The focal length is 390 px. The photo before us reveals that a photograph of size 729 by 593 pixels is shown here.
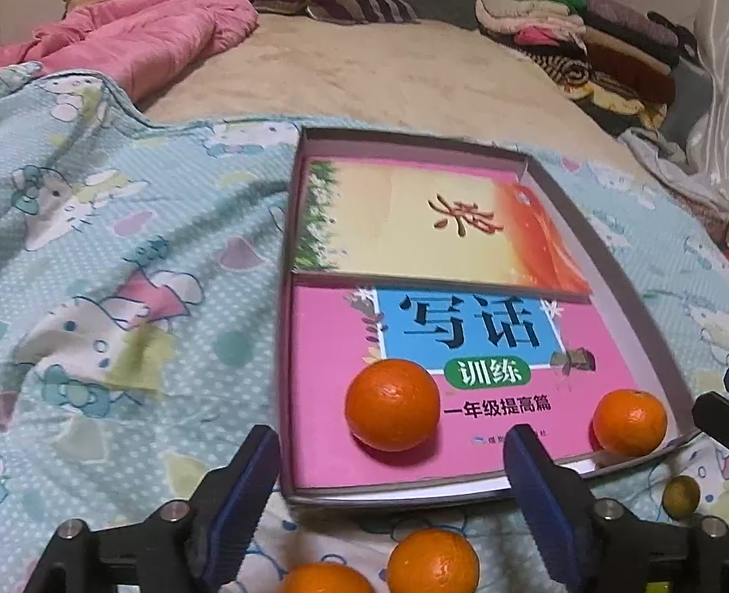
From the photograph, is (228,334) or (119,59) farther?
(119,59)

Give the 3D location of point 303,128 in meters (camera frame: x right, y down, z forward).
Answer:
(-0.055, -0.148, 0.323)

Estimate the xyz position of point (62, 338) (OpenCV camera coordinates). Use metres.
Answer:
(-0.161, 0.018, 0.162)

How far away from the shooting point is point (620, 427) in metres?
0.154

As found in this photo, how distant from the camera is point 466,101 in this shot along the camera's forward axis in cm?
56.1

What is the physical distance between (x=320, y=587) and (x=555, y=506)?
0.278 ft

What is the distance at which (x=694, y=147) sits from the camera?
3.701 feet

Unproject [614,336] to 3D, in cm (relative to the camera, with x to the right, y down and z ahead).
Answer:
(17.4, 2.5, 23.3)

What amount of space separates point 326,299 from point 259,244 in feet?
0.210

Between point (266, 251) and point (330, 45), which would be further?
point (330, 45)

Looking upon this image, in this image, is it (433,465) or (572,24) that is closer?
(433,465)

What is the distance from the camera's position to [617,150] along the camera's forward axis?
1.831 ft

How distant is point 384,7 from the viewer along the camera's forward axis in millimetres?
1136

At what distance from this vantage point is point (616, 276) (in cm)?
24.5

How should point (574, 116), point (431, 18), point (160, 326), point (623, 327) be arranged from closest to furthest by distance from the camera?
point (160, 326) → point (623, 327) → point (574, 116) → point (431, 18)

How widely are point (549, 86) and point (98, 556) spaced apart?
1.101 metres

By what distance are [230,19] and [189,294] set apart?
940 millimetres

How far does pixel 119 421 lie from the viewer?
0.156 metres

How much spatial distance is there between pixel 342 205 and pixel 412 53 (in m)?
0.726

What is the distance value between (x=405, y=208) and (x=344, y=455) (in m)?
0.185

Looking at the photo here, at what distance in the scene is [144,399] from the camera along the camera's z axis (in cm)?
16.6

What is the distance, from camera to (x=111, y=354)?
0.167 m

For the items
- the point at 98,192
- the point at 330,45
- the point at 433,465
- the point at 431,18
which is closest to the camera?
the point at 433,465
